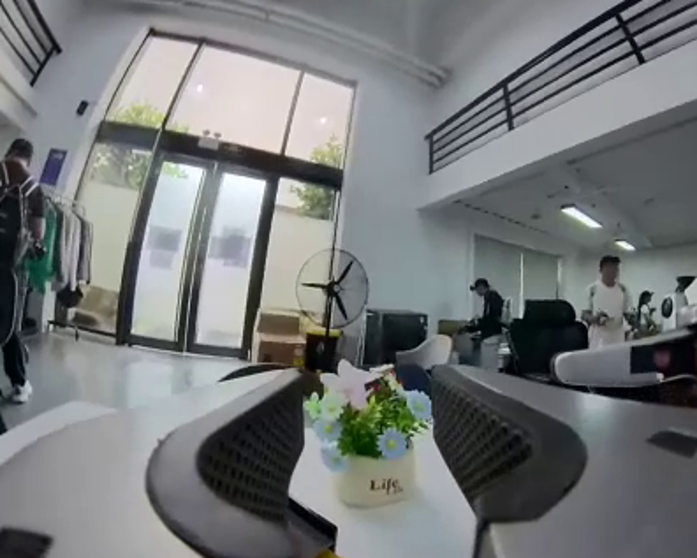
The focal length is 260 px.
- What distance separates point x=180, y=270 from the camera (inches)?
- 116.3 in
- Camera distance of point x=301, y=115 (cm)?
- 344.3 cm
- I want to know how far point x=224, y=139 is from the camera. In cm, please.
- 306.1 cm
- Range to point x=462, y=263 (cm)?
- 399.9 cm
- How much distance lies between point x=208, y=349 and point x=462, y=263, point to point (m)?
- 3.773 m
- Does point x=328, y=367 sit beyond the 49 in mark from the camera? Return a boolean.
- true
